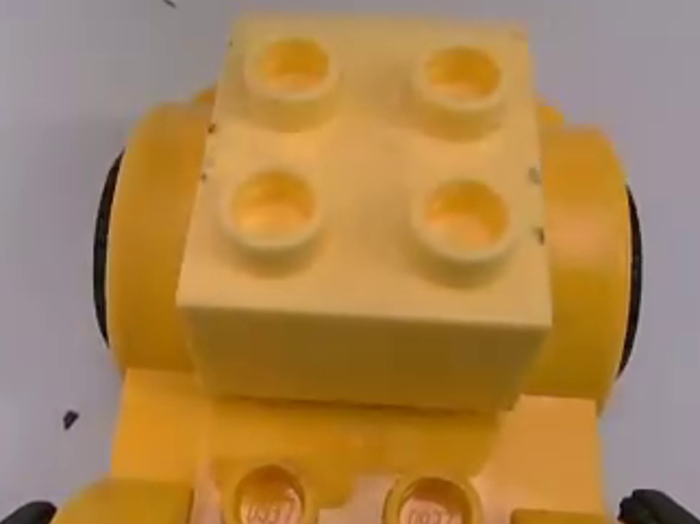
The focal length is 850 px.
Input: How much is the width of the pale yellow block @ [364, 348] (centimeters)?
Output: That'd be about 3.2 centimeters.
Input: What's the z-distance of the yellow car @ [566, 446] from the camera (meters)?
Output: About 0.089 meters.
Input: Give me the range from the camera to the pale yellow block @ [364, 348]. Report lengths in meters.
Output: I'd estimate 0.077 meters.
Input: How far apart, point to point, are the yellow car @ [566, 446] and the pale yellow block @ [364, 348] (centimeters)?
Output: 2.8 centimeters or so.
